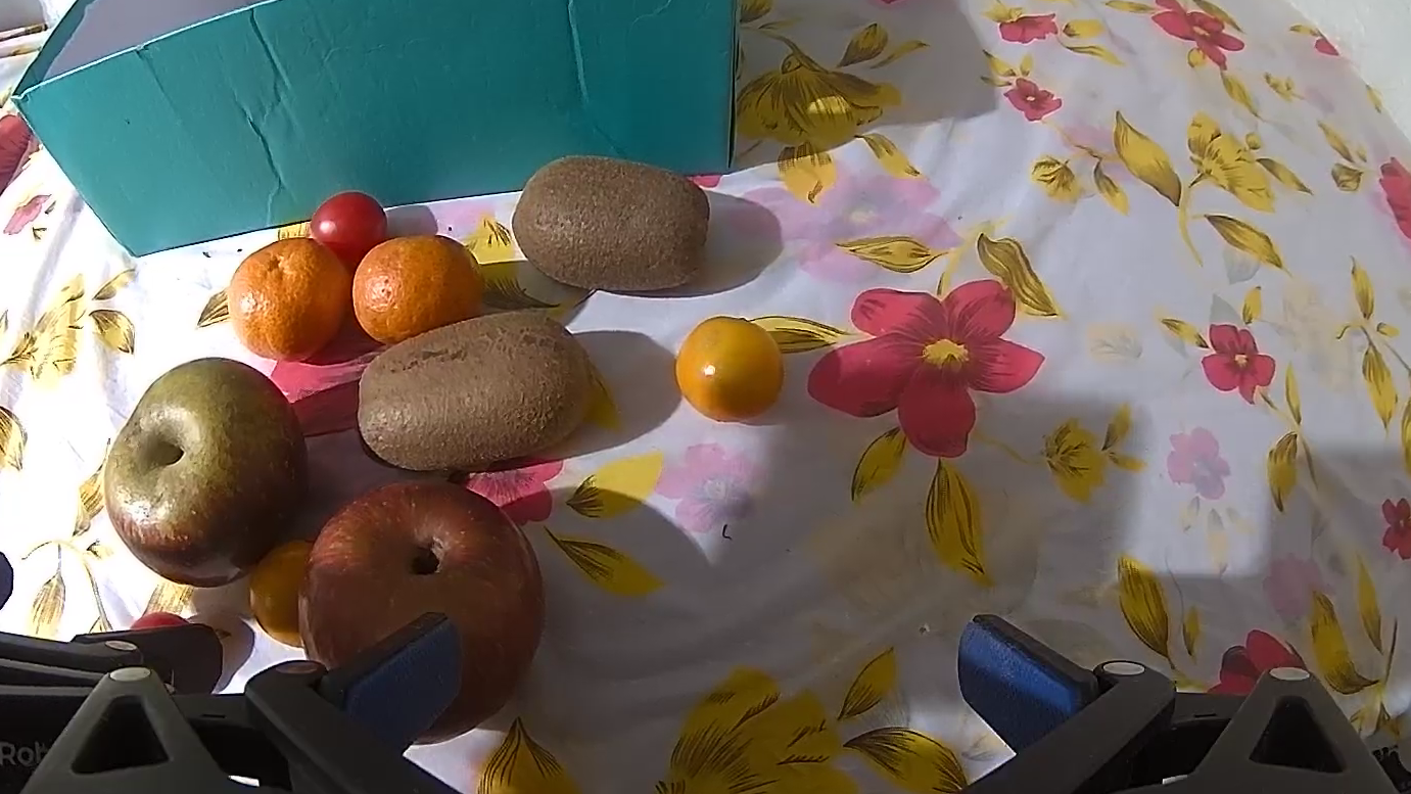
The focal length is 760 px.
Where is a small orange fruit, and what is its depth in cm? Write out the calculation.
Location: (730, 368)
Endpoints: (675, 368), (784, 368)
Size in the image = 784 - 675 = 109 px
True size ≈ 3.2 cm
Distance = focal length × true size / size in the image = 760 × 3.2 / 109 = 22.3 cm
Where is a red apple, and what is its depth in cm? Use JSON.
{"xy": [420, 578], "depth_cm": 17.0}
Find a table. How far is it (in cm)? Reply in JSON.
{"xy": [1106, 260], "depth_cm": 27.3}
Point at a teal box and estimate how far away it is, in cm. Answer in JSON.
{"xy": [389, 77], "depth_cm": 21.9}
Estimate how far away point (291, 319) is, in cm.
22.5
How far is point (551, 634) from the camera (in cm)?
21.1
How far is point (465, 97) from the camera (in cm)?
23.4
